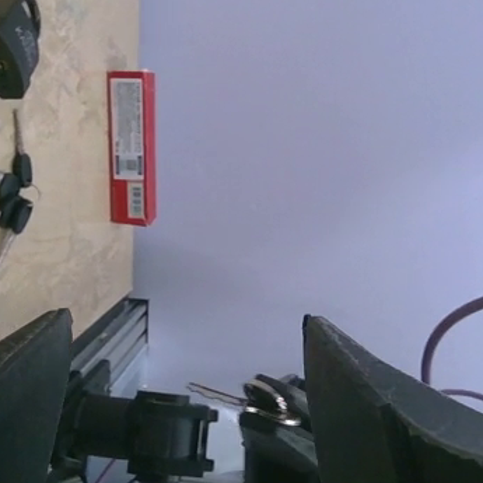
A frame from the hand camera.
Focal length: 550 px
**Question:** From this photo, how wide is the red box at (129, 87)?
**Answer:** 2.1 inches.

**Question:** Could you tell me how long the red box at (129, 87) is in the real world?
**Answer:** 7.3 inches.

**Question:** Which is the far one, the black padlock or the key at (20, 160)?
**Answer:** The key.

